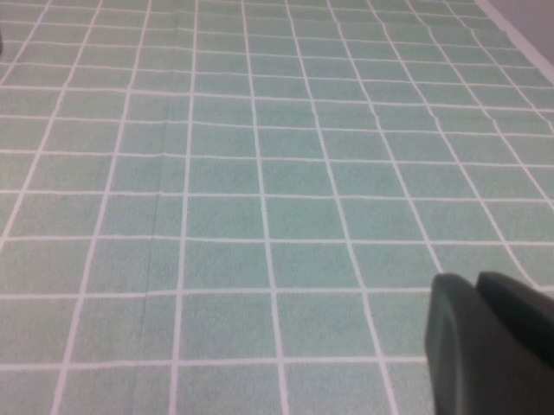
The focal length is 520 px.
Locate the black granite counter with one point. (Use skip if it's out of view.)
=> skip
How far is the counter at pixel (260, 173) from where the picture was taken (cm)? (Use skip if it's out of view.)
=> 34.5 cm.
